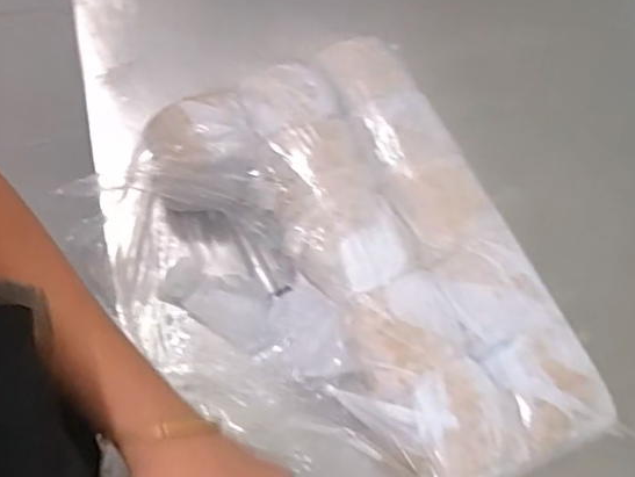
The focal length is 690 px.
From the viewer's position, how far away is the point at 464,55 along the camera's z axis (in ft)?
2.697

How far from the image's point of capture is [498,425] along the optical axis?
496 mm

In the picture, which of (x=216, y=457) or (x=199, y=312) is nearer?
(x=216, y=457)

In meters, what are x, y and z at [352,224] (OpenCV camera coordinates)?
(0.026, -0.011, 0.540)

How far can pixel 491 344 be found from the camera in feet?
1.724

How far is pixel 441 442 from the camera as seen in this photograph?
0.486 m

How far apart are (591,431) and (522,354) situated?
2.77 inches

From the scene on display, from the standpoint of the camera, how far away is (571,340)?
1.756 feet

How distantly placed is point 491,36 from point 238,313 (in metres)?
0.477

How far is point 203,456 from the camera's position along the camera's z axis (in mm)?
368

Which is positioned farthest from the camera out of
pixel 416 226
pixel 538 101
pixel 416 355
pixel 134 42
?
pixel 538 101

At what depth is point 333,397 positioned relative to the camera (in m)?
0.503

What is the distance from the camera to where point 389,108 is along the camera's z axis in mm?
588

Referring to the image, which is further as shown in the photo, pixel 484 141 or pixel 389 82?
pixel 484 141

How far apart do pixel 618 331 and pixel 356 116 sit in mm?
368

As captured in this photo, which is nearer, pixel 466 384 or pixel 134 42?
pixel 466 384

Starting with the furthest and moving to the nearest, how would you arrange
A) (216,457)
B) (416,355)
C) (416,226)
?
(416,226)
(416,355)
(216,457)

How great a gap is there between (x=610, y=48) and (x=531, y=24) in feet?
0.295

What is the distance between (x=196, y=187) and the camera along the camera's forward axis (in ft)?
1.688

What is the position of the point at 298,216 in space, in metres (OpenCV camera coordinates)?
(-0.016, -0.017, 0.543)

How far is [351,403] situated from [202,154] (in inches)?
8.69

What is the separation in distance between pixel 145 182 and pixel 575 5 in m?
0.540

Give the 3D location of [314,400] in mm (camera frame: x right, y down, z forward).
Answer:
(-4, 118, 504)
